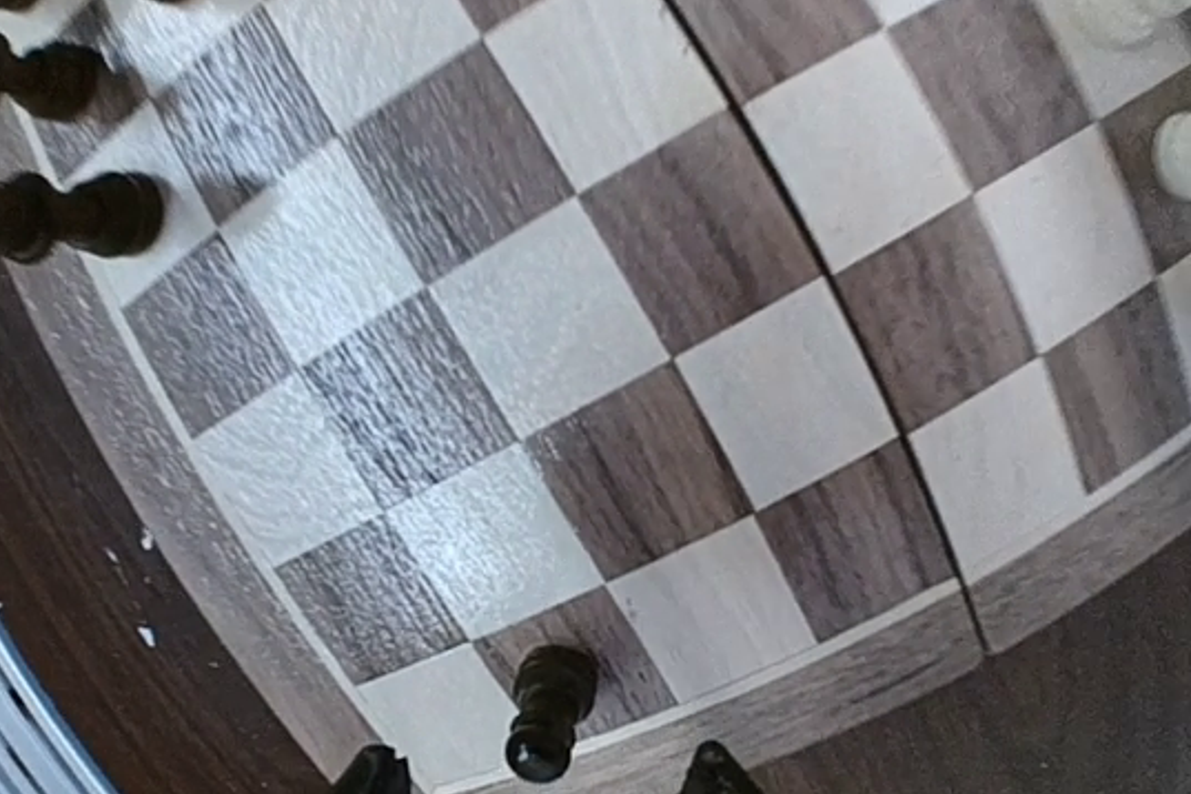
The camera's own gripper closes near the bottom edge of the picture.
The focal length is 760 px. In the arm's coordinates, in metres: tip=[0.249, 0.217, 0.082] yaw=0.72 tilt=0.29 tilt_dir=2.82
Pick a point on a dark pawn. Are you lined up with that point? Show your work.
Dark pawn: at (555, 681)
Spot straight below the gripper: (576, 631)
Gap right in the picture ≈ -0.002 m
Gap up in the picture ≈ -0.006 m
Picture right, in the arm's axes = (cos(yaw), sin(yaw)) = (cos(0.72), sin(0.72)) = (0.752, 0.659)
Picture up, in the arm's axes = (-sin(yaw), cos(yaw)) = (-0.659, 0.752)
Move = gap right × picture right + gap up × picture up = -0.002 × (0.752, 0.659) + (-0.006) × (-0.659, 0.752) = (0.002, -0.006) m
Goal = tip + move = (0.249, 0.217) + (0.002, -0.006) = (0.251, 0.211) m
Distance to move = √(0.002² + (-0.006)²) = 0.006 m
Lined up (within 0.02 m)? 0.006 < 0.02, so yes
